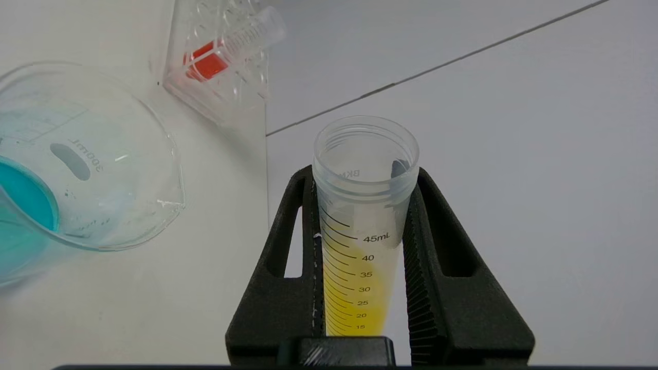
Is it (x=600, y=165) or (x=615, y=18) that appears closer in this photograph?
(x=600, y=165)

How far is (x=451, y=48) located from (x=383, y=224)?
369 mm

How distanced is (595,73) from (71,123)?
1.472 feet

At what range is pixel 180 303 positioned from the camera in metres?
0.279

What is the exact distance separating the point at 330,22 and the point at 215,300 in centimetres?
43.2

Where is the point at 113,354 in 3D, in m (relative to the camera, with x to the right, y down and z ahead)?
(-0.144, 0.109, 0.220)

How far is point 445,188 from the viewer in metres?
0.348

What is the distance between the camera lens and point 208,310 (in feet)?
1.002

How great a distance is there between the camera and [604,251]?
0.272 meters

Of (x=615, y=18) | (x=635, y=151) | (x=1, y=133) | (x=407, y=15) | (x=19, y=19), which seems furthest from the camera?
(x=407, y=15)

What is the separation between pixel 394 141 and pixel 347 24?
17.35 inches

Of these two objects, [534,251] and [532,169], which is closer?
[534,251]

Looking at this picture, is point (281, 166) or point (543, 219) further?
point (281, 166)

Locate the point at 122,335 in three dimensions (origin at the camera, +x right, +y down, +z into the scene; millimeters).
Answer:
(-144, 101, 229)

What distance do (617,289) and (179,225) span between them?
36.7 centimetres

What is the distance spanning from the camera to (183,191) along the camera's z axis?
30.5 centimetres

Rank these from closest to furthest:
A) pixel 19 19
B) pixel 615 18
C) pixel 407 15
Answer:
pixel 19 19
pixel 615 18
pixel 407 15

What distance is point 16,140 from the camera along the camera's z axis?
7.99 inches

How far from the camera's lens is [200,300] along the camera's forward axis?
0.983 ft

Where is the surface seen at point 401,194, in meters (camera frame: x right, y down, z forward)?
(0.022, 0.002, 0.105)

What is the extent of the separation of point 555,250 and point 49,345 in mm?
370

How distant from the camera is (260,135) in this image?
0.484 metres

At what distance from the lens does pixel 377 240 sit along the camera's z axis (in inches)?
4.44
